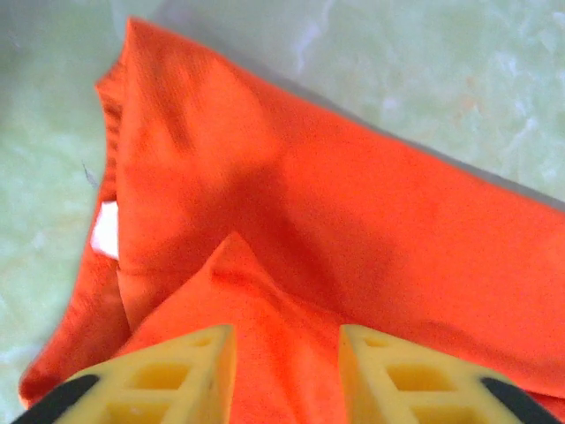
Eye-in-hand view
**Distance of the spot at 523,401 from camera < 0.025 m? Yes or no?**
No.

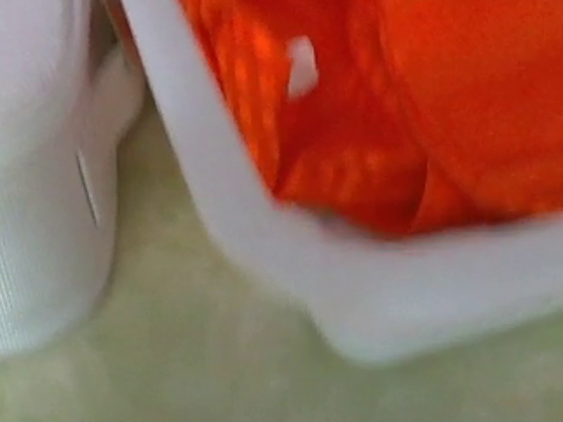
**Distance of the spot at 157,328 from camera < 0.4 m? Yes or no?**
Yes.

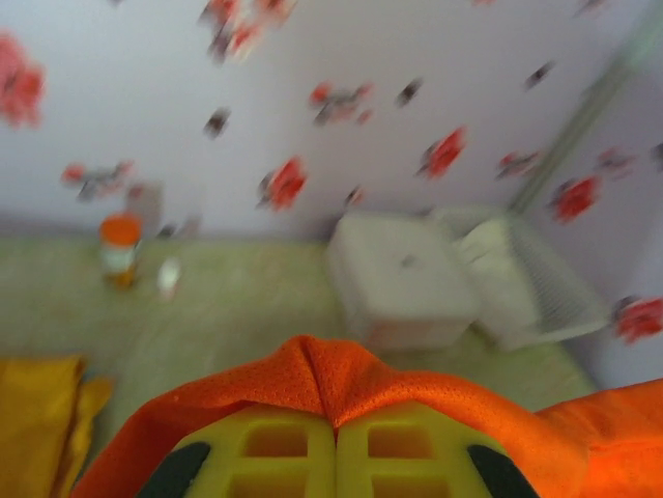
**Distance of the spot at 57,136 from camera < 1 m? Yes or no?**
Yes.

